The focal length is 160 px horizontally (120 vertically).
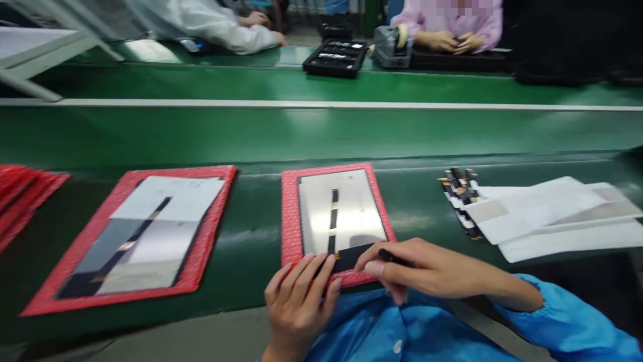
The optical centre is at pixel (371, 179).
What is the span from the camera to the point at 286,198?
31.1 cm

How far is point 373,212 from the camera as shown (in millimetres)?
310

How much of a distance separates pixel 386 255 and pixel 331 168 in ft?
0.811

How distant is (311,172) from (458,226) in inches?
13.75

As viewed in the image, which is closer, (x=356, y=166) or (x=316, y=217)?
(x=316, y=217)

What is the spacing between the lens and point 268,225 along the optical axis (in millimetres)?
303

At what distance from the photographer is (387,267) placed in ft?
0.574

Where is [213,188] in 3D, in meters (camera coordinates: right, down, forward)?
(-0.319, 0.024, 0.317)

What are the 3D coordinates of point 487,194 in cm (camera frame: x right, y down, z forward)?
(27.4, 4.6, 37.1)

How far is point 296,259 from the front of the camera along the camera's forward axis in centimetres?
26.2

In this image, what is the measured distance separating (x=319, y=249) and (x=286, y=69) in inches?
35.49

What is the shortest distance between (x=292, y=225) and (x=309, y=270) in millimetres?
103

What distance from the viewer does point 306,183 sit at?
1.071 feet

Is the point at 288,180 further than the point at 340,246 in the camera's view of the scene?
Yes

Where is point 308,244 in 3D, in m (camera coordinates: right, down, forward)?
(-0.110, 0.150, 0.274)

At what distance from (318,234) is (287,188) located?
0.449 ft

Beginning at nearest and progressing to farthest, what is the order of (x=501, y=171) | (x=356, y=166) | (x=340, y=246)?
(x=340, y=246) < (x=356, y=166) < (x=501, y=171)

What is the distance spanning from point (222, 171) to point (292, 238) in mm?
249

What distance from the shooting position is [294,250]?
10.60 inches

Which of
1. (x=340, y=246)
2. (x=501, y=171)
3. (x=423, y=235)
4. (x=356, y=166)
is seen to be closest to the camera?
(x=340, y=246)

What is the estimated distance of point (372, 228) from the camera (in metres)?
0.295

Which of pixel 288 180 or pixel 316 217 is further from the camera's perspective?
pixel 288 180

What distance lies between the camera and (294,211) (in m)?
0.303
